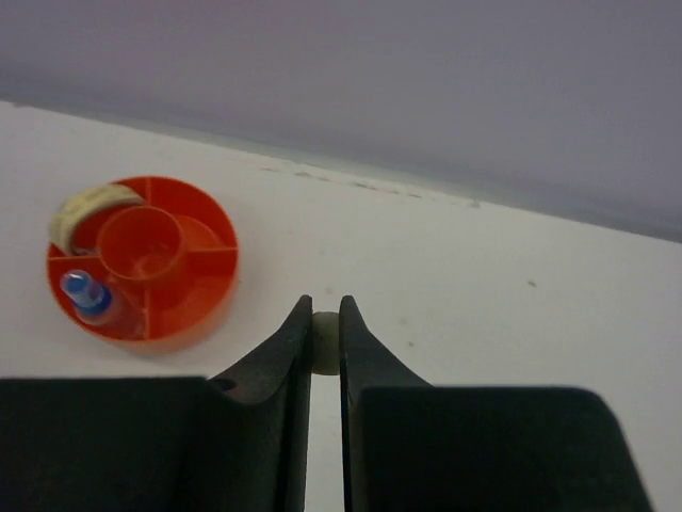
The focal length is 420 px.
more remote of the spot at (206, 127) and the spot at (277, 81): the spot at (206, 127)
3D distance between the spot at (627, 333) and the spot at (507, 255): 17.4 cm
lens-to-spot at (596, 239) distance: 55.4 cm
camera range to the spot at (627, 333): 50.6 cm
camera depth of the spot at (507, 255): 51.6 cm
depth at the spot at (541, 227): 54.5 cm
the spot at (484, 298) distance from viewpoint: 48.7 cm
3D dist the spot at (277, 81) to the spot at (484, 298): 33.0 cm
